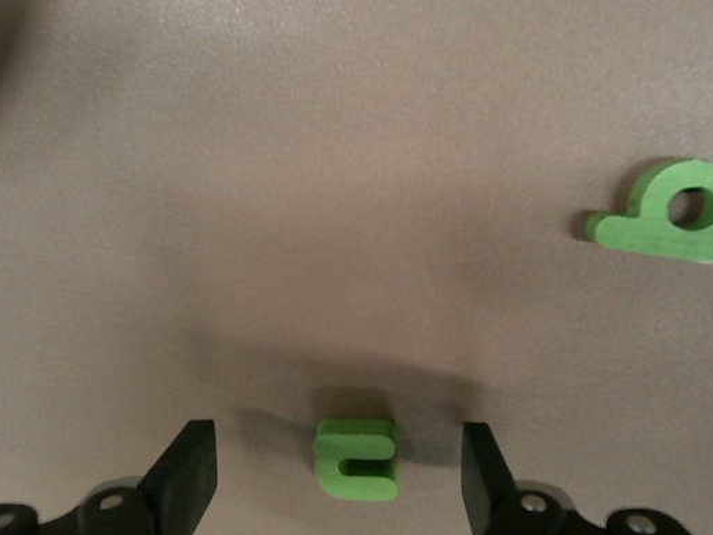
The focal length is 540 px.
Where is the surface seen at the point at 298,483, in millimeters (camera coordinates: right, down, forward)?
(-18, 68, 168)

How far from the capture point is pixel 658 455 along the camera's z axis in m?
0.149

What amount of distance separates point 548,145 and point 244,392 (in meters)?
0.110

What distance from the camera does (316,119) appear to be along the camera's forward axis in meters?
0.135

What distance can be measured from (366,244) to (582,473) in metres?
0.092

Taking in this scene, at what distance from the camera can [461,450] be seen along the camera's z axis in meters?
0.152

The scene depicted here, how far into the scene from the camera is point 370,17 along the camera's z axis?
0.416 feet

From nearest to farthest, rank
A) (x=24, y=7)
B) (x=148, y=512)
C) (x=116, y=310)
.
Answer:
(x=148, y=512), (x=24, y=7), (x=116, y=310)

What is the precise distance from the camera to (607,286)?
137 mm

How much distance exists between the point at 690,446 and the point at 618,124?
0.303 feet

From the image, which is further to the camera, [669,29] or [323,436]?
[323,436]

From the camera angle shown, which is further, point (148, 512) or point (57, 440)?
point (57, 440)

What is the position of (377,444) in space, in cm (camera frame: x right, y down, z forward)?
(0.6, 4.9, 14.9)

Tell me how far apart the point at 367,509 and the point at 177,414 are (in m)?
0.066

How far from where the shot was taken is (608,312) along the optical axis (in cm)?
13.9

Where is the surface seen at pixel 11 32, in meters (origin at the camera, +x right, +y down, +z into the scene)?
(-0.089, -0.061, 0.139)

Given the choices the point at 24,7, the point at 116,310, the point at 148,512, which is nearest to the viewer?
the point at 148,512

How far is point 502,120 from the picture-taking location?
5.09 inches

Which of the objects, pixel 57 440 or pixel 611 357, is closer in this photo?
pixel 611 357

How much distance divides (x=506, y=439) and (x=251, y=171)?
0.104 meters

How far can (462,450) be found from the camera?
0.152 meters

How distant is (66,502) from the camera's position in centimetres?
18.3

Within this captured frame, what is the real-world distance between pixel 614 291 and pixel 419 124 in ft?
0.219
